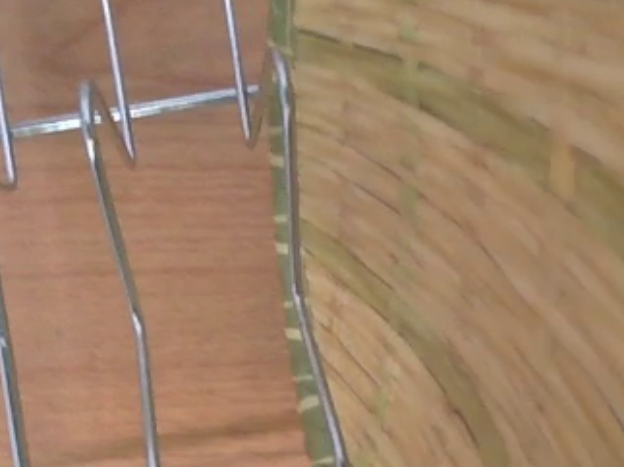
Compute the depth of the spot at pixel (225,103) in camera coordinates.
~0.225 metres
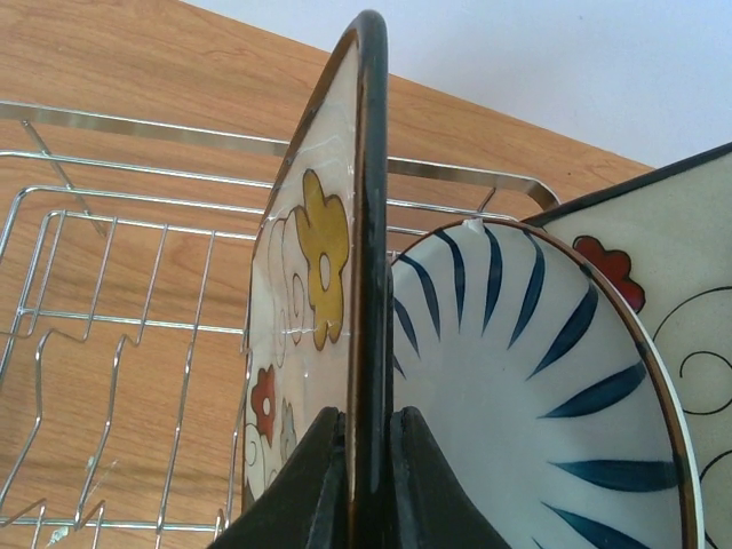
Compute the depth of the spot at pixel (370,349) in camera coordinates.
~0.075 metres
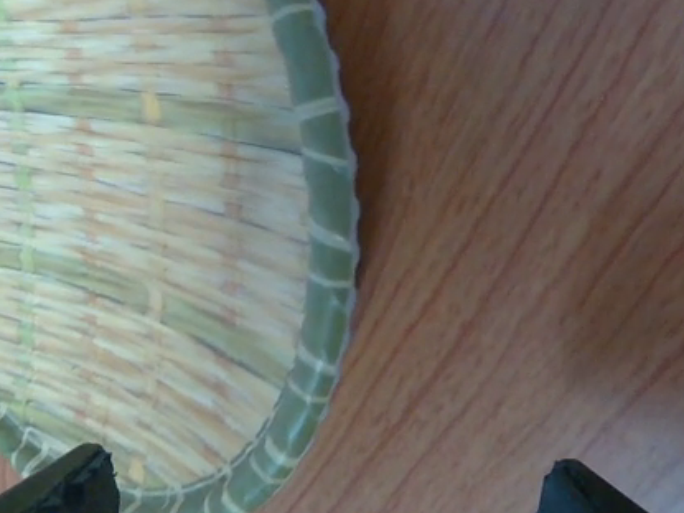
Compute the depth of the spot at pixel (378,76) in camera coordinates.
~0.119 metres
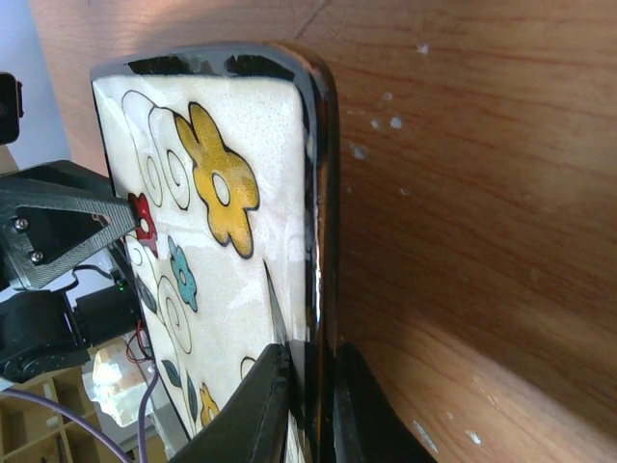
Compute the depth of the spot at pixel (263,145) in camera coordinates.
~0.094 metres
